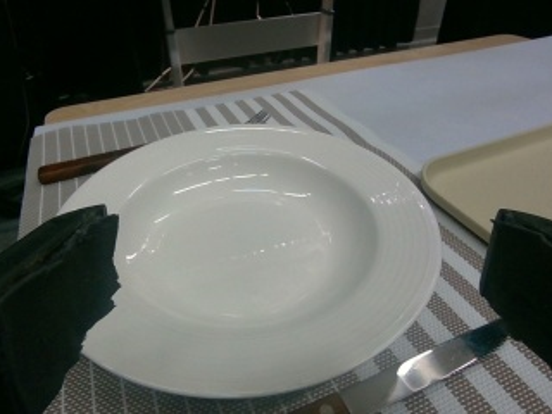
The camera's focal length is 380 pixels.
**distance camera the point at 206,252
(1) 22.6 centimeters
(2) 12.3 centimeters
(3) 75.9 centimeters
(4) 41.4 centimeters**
1

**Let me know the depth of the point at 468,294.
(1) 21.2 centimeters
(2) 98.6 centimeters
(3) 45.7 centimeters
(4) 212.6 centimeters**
1

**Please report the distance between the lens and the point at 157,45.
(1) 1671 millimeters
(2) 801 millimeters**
1

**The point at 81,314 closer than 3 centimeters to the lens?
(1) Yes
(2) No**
2

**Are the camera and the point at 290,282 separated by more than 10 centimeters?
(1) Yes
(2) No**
1

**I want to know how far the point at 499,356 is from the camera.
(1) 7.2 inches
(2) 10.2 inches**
1

